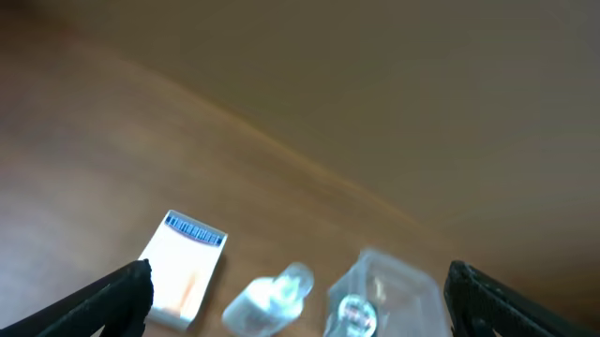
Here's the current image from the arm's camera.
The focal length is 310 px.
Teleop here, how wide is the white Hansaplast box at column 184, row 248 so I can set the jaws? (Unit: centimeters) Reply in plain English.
For the white Hansaplast box at column 184, row 248, the width is 7.8 centimeters.
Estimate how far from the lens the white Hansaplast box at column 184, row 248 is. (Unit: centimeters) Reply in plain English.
In camera coordinates, the white Hansaplast box at column 184, row 248 has a depth of 35.2 centimeters.
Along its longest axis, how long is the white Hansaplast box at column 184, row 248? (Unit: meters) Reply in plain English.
The true length of the white Hansaplast box at column 184, row 248, not its pixel size, is 0.117 meters.
